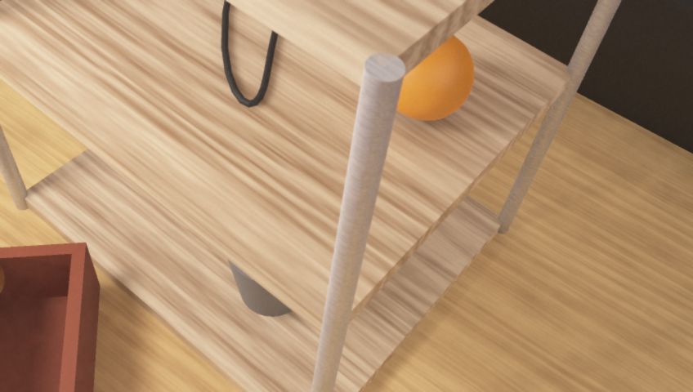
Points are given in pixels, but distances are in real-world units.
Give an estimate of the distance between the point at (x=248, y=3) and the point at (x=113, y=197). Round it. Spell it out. Nineteen inches
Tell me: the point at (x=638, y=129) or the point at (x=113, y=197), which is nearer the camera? The point at (x=113, y=197)
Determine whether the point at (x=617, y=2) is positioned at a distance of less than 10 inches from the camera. No
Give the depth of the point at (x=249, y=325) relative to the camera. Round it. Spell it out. Twenty-seven inches
